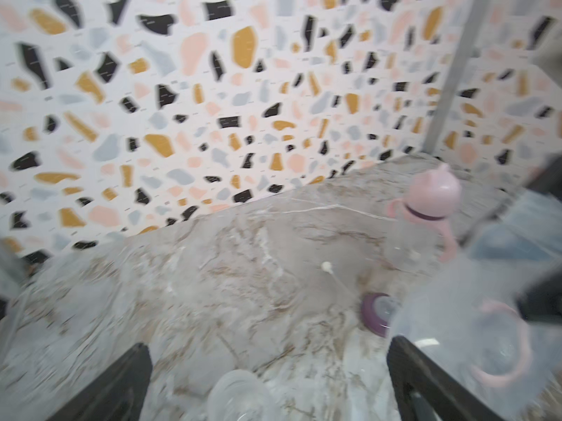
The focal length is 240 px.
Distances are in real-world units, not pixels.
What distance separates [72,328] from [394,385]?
0.514 meters

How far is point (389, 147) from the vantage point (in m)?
0.780

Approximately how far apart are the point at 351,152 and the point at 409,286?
0.407m

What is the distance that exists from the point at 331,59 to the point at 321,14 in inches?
3.23

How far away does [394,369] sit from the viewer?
0.290ft

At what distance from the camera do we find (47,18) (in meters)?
0.340

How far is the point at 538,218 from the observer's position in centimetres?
16.4

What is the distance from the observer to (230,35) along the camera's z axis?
1.489 ft

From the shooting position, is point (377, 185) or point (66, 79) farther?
point (377, 185)

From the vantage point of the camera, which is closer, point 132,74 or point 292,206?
point 132,74

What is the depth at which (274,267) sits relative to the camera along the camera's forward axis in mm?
478

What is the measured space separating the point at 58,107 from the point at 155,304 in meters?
0.370

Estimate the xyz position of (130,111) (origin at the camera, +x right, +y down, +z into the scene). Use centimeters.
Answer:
(-29.4, -18.0, 44.3)

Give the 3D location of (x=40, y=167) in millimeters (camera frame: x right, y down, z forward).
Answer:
(-465, -78, 425)

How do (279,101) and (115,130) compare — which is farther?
(279,101)

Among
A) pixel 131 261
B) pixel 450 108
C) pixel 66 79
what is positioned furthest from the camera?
pixel 450 108

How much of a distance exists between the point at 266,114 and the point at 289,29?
15.7 centimetres

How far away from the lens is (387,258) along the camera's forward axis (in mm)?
497

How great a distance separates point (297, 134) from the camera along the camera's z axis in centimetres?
62.4

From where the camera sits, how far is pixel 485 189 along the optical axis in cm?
67.5

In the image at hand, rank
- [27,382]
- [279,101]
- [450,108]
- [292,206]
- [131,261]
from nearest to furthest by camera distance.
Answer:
[27,382] → [131,261] → [279,101] → [292,206] → [450,108]

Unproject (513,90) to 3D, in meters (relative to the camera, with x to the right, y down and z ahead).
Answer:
(0.599, -0.292, 0.667)

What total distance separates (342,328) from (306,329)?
5.9 cm
